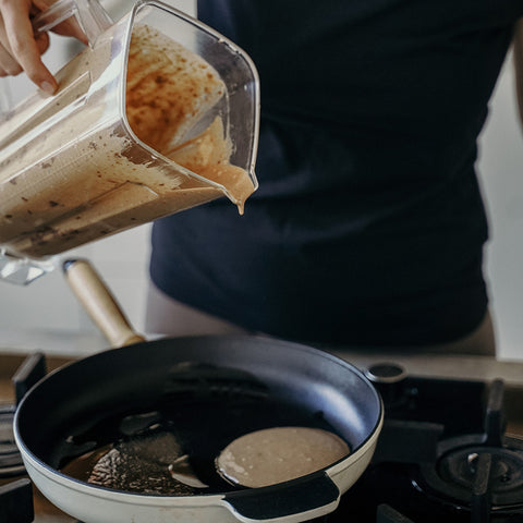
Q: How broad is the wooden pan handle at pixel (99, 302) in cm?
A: Something like 2.7 cm.
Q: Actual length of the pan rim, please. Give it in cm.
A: It's 25.4 cm long.
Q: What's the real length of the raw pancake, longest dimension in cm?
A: Somewhere around 10.1 cm.
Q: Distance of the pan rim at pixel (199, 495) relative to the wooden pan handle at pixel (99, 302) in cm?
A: Looks like 31.5 cm.
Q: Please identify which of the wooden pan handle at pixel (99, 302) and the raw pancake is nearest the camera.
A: It looks like the raw pancake is nearer.
